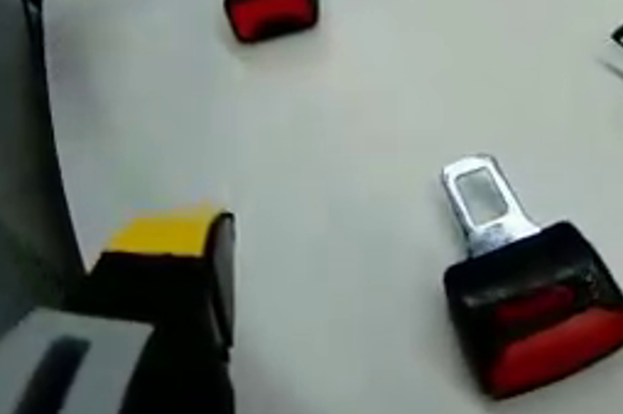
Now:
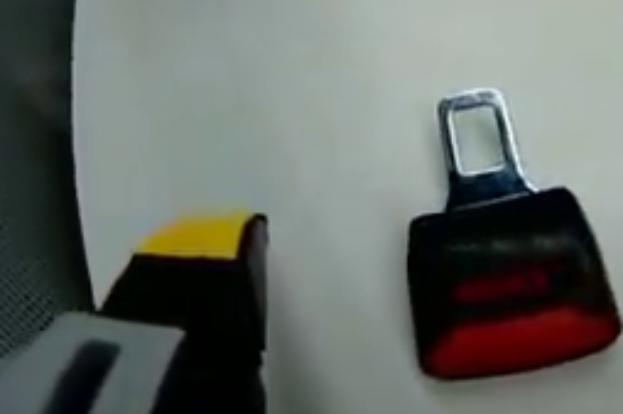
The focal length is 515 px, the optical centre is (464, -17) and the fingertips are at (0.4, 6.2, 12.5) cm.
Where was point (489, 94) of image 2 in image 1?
[483, 158]
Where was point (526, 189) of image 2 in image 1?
[532, 229]
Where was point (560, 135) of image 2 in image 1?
[548, 184]
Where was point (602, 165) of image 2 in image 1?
[588, 202]
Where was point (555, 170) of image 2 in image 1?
[550, 213]
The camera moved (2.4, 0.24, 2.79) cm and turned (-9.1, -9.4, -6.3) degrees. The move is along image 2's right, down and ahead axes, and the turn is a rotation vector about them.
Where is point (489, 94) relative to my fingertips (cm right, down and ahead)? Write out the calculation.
In image 1: (483, 158)
Lens distortion: small
With the camera's turn undone = (483, 158) rotated by (9.1, 9.4, 6.3) degrees = (552, 78)
Parallax in x = 552 - 489 = 63 px
Pixels from centre = 552 - 464 = 88 px
Depth = (focal length * move right - pixels from centre * move ahead) / parallax = (515 * 2.4 - 88 * 2.79) / 63 = (1236 - 245.52) / 63 = 990.48 / 63 = 15.7 cm
Right of the camera = (x - centre x) * depth / focal length = (489 - 464) * 15.7 / 515 = 0.8 cm
Down from the camera = (y - centre y) * depth / focal length = (94 - (-17)) * 15.7 / 515 = 3.4 cm
From the fingertips = (right, down, depth) - fingertips = (0.8, 3.4, 15.7) - (0.4, 6.2, 12.5) = (0.4, -2.8, 3.2) cm
Is that point where the fingertips would close? no
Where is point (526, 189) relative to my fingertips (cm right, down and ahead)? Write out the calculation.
In image 1: (532, 229)
Lens distortion: large, but it mostly cancels out here
With the camera's turn undone = (532, 229) rotated by (9.1, 9.4, 6.3) degrees = (591, 151)
Parallax in x = 591 - 526 = 65 px
Pixels from centre = 591 - 464 = 127 px
Depth = (focal length * move right - pixels from centre * move ahead) / parallax = (515 * 2.4 - 127 * 2.79) / 65 = (1236 - 354.33) / 65 = 881.67 / 65 = 13.6 cm
Right of the camera: about 1.7 cm
Down from the camera: about 5.8 cm
From the fingertips = (right, down, depth) - fingertips = (1.7, 5.8, 13.6) - (0.4, 6.2, 12.5) = (1.3, -0.4, 1.1) cm
Is that point where the fingertips would close? maybe
